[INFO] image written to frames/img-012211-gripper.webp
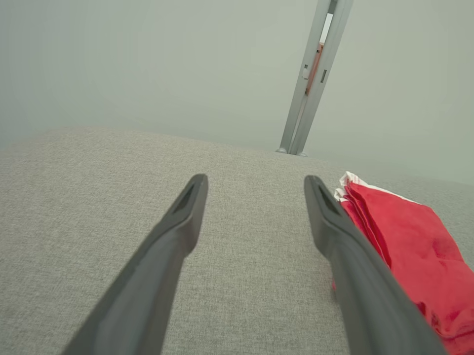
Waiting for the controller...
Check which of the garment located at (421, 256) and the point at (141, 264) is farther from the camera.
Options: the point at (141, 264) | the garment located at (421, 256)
the garment located at (421, 256)

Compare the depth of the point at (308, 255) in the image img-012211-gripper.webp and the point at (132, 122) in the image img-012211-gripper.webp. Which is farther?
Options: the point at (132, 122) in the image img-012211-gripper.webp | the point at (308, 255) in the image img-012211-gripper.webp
the point at (132, 122) in the image img-012211-gripper.webp

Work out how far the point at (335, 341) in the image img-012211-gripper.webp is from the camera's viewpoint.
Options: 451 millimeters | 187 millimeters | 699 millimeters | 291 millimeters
187 millimeters

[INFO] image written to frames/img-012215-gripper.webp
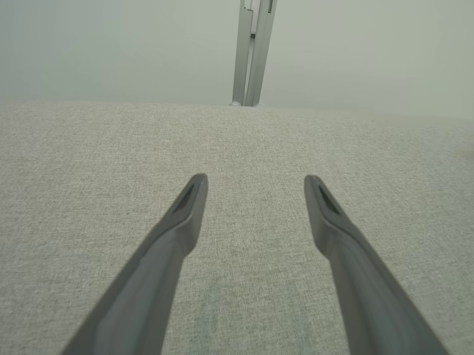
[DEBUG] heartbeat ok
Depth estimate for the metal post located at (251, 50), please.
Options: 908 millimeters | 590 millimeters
590 millimeters

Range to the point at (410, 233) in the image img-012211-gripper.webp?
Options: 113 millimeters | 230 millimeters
230 millimeters

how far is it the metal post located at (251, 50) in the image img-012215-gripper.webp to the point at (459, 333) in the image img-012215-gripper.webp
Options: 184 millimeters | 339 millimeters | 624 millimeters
624 millimeters

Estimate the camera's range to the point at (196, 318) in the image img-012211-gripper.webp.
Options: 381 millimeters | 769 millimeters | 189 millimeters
189 millimeters

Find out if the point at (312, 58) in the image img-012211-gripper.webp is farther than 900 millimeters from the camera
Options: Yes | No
No

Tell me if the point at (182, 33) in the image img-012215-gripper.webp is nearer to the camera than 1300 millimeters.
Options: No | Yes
Yes

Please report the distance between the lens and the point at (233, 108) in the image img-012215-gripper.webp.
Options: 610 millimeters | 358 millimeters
358 millimeters

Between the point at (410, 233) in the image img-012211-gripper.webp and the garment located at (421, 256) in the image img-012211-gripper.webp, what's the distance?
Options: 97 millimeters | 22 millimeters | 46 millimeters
22 millimeters

